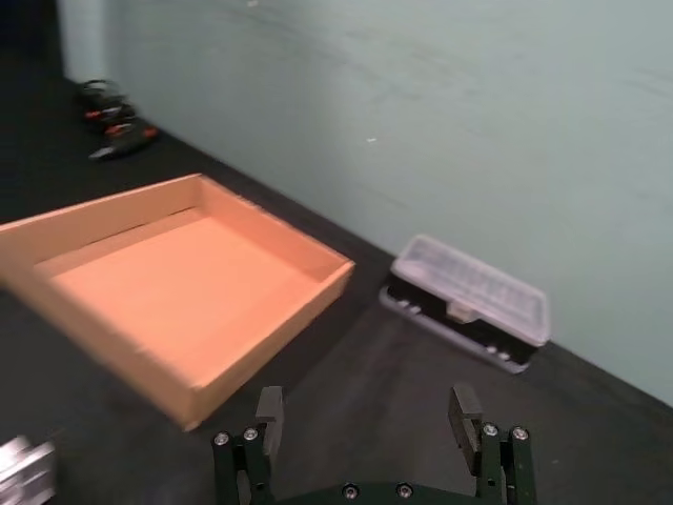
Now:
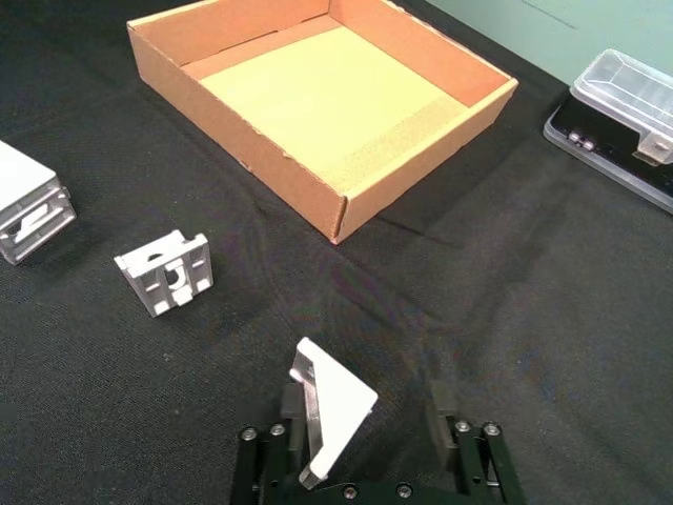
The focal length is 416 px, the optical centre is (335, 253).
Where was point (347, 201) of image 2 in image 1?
[196, 392]
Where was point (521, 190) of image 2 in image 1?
[364, 355]
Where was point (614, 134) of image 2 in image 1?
[431, 300]
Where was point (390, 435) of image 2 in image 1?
out of view
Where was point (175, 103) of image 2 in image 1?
[28, 299]
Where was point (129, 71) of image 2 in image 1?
out of view
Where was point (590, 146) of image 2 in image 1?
[417, 310]
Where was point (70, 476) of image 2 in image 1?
out of view
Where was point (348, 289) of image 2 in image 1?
[201, 479]
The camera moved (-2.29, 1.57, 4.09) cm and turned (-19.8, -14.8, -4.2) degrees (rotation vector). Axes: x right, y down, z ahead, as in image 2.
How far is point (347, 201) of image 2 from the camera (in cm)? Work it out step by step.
Match in image 1: (196, 392)
Lens distortion: small
Without the rotation = (196, 392) rotated by (19.8, 14.8, 4.2) degrees = (309, 234)
Shift in x = 309 - 347 = -38 px
Pixels from centre = 309 - 335 = -26 px
Depth = (focal length · move right - pixels from centre · move ahead) / shift = (416 · (-2.29) - (-26) · 4.09) / (-38) = (-952.64 - (-106.34)) / (-38) = -846.3 / (-38) = 22.3 cm
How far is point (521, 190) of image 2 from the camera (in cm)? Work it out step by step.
Match in image 1: (364, 355)
Lens distortion: small
Without the rotation = (364, 355) rotated by (19.8, 14.8, 4.2) degrees = (473, 216)
Shift in x = 473 - 521 = -48 px
Pixels from centre = 473 - 335 = 138 px
Depth = (focal length · move right - pixels from centre · move ahead) / shift = (416 · (-2.29) - 138 · 4.09) / (-48) = (-952.64 - 564.42) / (-48) = -1517.06 / (-48) = 31.6 cm
